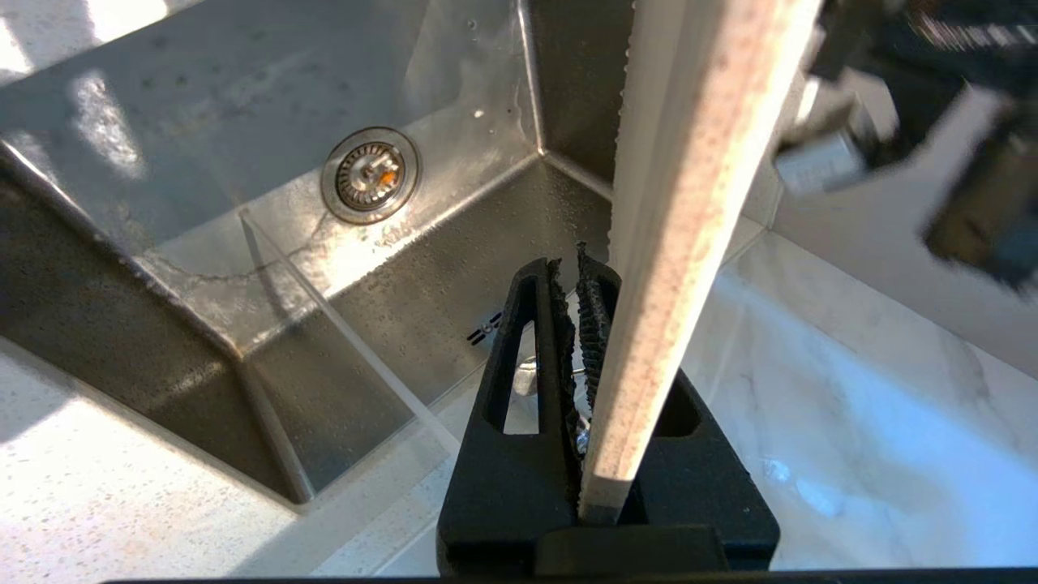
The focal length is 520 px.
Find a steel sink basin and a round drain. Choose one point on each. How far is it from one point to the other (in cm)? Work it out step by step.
Steel sink basin: pixel (178, 128), depth ~ 43.8 cm
Round drain: pixel (369, 177), depth ~ 58.9 cm
Gap across the image ~ 12.0 cm
Depth gap = 58.9 - 43.8 = 15.1 cm
Total distance = sqrt(gap across the image**2 + depth gap**2) = sqrt(12.0**2 + 15.1**2) = 19.3 cm
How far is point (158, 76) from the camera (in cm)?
40.8
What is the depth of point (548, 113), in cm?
68.6
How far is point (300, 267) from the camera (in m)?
0.590
